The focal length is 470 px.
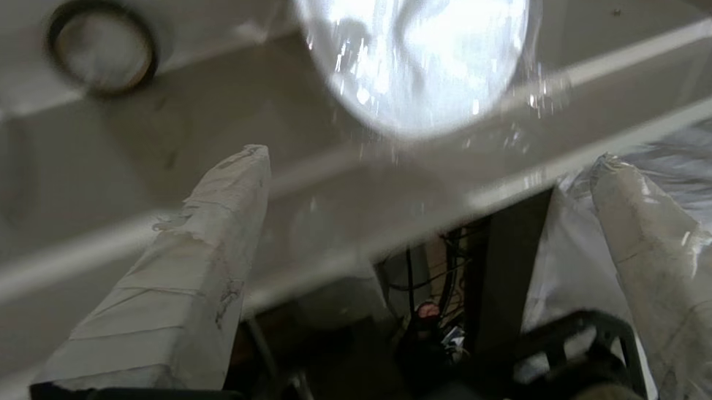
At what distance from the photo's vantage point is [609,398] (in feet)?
1.202

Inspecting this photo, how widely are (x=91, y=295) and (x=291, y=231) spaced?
99 millimetres

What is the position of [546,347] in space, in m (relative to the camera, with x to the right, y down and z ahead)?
(0.168, 0.131, 0.405)

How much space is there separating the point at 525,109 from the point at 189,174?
204mm

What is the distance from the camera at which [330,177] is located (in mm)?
265

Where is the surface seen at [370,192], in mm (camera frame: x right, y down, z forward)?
(8, -4, 254)

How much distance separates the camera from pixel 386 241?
23.7cm

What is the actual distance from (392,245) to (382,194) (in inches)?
1.16

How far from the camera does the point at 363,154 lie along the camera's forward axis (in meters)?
0.272

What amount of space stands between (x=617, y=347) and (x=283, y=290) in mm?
330

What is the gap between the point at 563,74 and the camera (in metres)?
0.291

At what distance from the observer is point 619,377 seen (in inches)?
15.22

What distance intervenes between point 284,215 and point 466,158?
0.104 metres

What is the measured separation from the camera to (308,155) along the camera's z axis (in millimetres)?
278

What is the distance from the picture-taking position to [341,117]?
297 mm

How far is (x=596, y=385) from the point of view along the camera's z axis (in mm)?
381

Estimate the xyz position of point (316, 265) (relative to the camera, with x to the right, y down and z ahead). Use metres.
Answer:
(-0.019, 0.031, 0.232)
